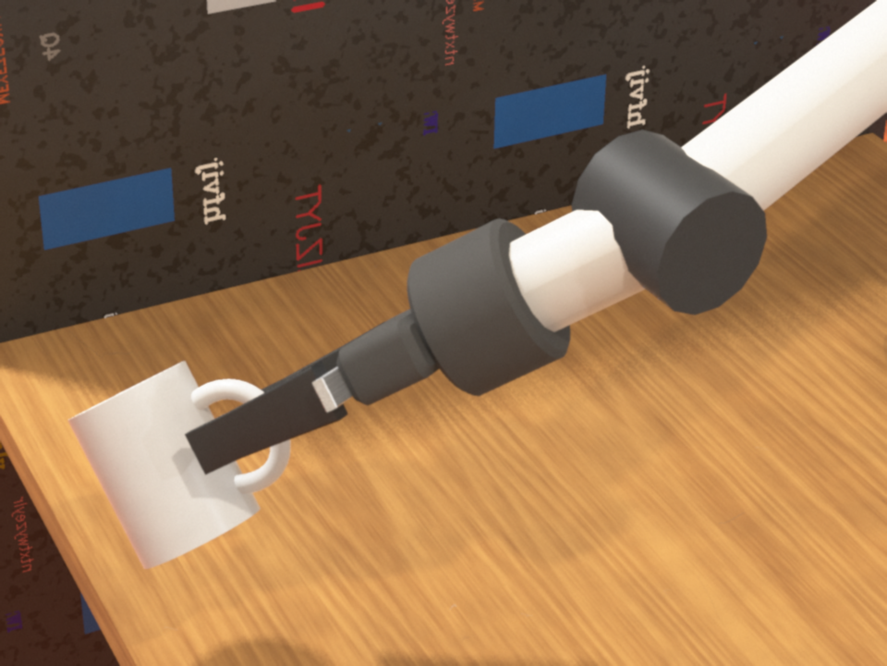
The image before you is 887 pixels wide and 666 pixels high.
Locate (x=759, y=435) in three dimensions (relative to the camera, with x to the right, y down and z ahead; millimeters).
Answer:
(193, 62, 1258)

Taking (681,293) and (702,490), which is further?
(702,490)

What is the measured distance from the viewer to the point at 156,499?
100.1 centimetres

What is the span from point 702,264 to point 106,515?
0.434 m

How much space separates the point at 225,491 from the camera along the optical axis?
3.319ft

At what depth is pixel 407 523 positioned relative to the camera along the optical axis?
46.52 inches

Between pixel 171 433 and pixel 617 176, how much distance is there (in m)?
0.255

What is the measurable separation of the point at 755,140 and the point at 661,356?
15.85 inches

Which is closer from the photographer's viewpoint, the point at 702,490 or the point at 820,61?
the point at 820,61

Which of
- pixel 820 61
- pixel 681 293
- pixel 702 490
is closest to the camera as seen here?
pixel 681 293

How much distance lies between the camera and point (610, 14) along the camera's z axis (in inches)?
55.85

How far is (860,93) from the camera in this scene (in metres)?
0.976

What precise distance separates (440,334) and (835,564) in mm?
337

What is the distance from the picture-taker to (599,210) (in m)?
0.925

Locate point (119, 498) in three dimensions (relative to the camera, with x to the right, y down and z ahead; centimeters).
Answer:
(-15.9, 8.1, 101.0)

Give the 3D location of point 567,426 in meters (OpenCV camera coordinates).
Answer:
(0.076, 0.057, 1.262)

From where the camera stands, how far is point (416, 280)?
0.948 m

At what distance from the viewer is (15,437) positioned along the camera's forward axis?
4.088 ft

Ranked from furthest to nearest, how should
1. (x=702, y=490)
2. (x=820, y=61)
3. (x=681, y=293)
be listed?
(x=702, y=490) > (x=820, y=61) > (x=681, y=293)

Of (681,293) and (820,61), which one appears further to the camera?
(820,61)

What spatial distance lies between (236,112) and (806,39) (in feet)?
1.466

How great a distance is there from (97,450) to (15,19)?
0.333m

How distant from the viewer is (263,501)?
1.196 metres
